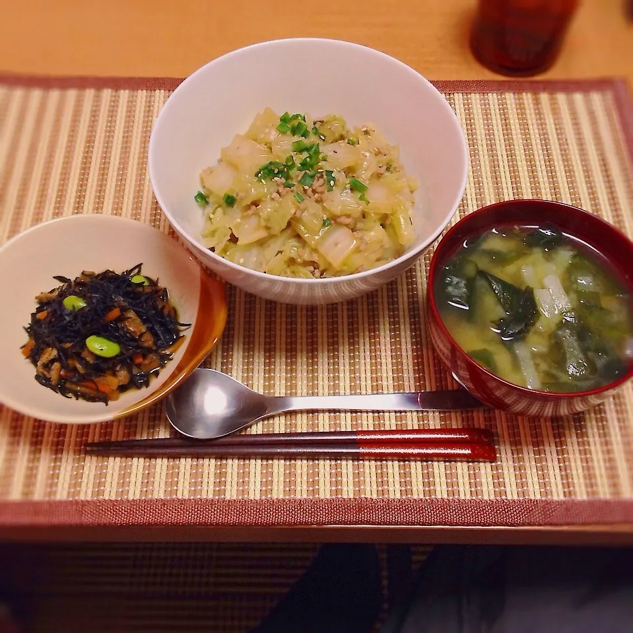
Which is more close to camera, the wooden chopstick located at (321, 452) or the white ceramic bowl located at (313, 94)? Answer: wooden chopstick
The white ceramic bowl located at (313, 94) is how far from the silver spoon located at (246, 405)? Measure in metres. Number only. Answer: 0.200
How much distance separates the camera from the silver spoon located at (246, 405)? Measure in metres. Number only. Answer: 0.433
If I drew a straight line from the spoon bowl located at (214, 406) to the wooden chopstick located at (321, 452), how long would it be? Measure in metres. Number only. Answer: 0.065
